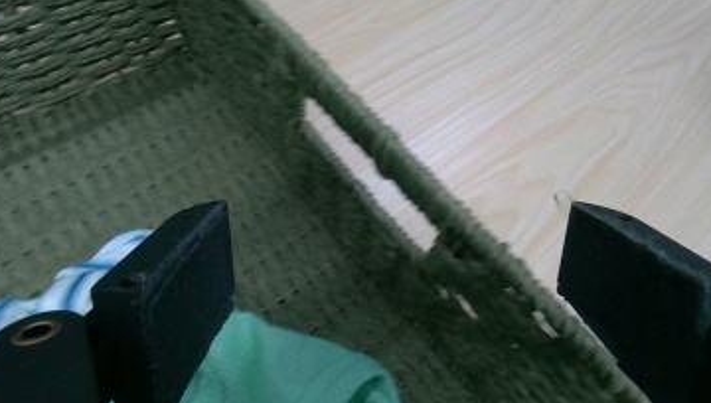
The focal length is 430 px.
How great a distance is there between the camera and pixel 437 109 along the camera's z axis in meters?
0.299

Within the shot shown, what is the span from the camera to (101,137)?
0.262 meters

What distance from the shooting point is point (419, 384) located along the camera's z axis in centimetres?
21.2

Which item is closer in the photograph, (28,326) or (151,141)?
(28,326)

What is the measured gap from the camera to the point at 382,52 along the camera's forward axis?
0.322m

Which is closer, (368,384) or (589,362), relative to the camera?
(589,362)

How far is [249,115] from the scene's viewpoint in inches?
10.22

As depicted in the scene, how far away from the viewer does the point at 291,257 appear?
0.776 ft

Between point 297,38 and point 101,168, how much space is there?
0.547 ft

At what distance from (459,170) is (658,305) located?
0.209 metres

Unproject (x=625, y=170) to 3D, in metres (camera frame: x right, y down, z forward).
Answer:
(0.184, -0.021, 0.288)

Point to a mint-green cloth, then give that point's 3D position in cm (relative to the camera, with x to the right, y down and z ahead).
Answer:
(287, 380), at (-2.8, 7.2, 17.4)

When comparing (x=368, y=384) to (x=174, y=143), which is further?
(x=174, y=143)

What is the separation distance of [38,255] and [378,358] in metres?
0.185

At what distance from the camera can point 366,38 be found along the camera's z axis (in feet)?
1.077

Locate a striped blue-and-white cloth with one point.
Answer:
[0, 321]

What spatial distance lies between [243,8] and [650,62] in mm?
339

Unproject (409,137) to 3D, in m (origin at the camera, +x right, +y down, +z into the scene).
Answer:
(0.036, -0.043, 0.286)

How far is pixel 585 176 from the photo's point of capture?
0.929 feet
